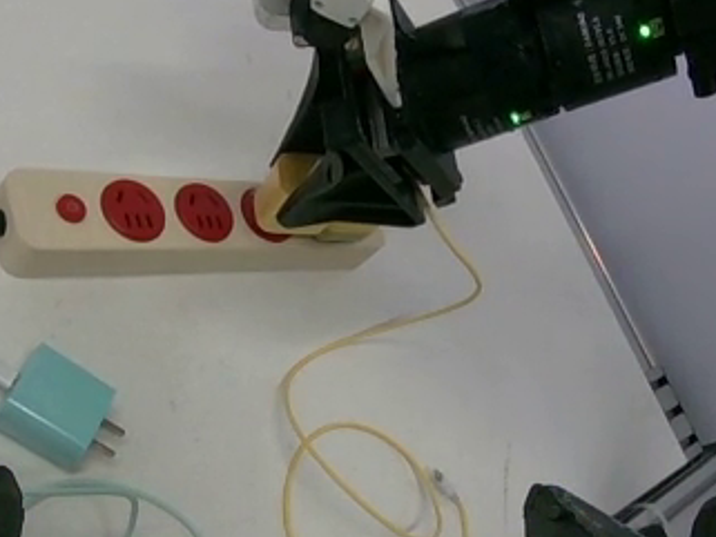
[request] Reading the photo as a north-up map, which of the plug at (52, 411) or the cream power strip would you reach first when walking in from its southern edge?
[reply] The plug
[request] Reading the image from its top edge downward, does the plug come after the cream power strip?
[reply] Yes
